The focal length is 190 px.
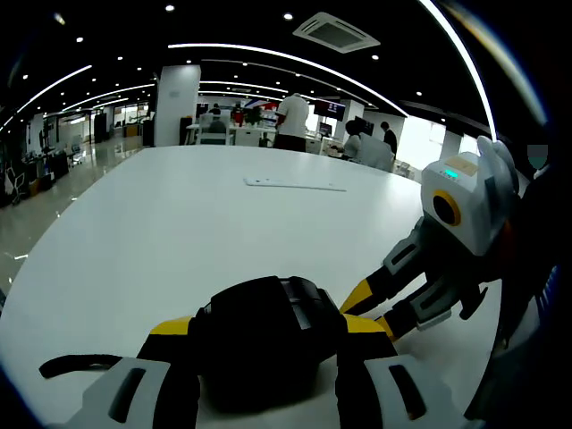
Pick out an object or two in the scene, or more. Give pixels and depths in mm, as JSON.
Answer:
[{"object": "black case", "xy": [269, 340], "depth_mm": 70}]

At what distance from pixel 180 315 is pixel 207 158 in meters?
0.576

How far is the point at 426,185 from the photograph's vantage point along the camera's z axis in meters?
0.111

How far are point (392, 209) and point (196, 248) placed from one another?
477 millimetres

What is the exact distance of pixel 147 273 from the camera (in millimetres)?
172

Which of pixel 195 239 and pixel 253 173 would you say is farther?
pixel 253 173

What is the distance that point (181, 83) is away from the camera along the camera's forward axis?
3.415 meters

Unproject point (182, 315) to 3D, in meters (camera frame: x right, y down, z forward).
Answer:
(-0.085, 0.079, 0.143)

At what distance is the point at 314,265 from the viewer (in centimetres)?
22.5

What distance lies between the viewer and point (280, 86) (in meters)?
5.359

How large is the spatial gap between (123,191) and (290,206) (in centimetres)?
37.5

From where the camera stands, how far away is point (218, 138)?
2.522 m

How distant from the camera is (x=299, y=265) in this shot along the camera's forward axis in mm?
223

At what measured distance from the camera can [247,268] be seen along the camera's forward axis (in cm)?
20.7

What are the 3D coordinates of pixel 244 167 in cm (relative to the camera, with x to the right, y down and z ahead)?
(-9.6, -17.6, 53.6)

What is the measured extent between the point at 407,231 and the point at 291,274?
1.005 feet

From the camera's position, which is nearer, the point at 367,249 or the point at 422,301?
the point at 422,301

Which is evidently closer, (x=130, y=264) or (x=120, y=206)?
(x=130, y=264)
